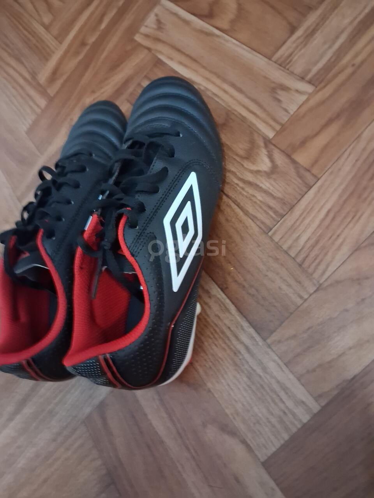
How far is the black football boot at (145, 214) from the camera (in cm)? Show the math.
Edges: (174, 76), (119, 388)
True size parallel to the image plane ≈ 26.0 cm
Apparent size = √((174 - 119)² + (388 - 76)²) = 317 px
Focal length ≈ 390 px
Depth = focal length · true size / apparent size = 390 · 26.0 / 317 = 32.0 cm
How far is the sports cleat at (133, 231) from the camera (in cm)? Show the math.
Edges: (175, 77), (120, 389)
True size parallel to the image plane ≈ 26.0 cm
Apparent size = √((175 - 120)² + (389 - 77)²) = 317 px
Depth = focal length · true size / apparent size = 390 · 26.0 / 317 = 32.0 cm
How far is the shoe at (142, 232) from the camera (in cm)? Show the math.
Edges: (174, 77), (119, 389)
True size parallel to the image plane ≈ 26.0 cm
Apparent size = √((174 - 119)² + (389 - 77)²) = 317 px
Depth = focal length · true size / apparent size = 390 · 26.0 / 317 = 32.0 cm
